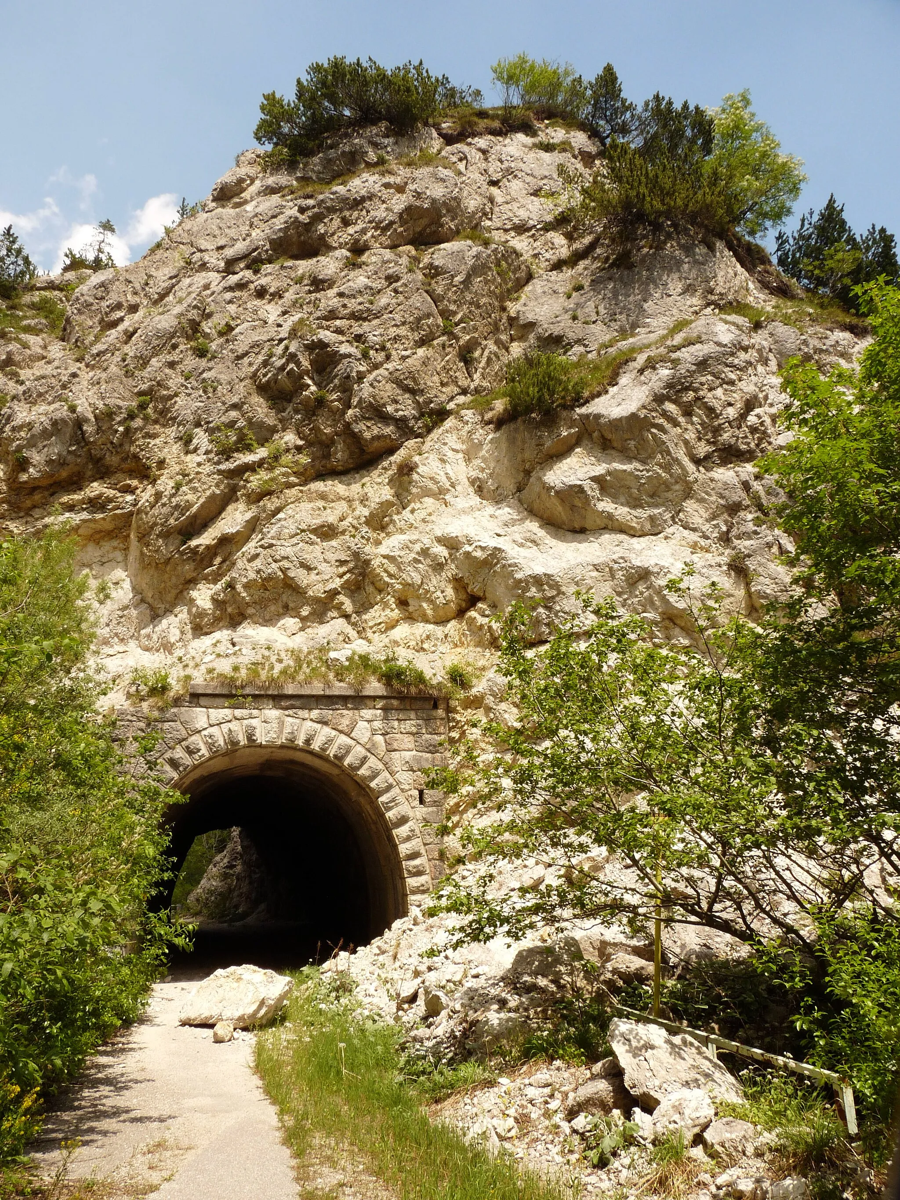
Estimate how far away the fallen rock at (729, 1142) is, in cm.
491.0
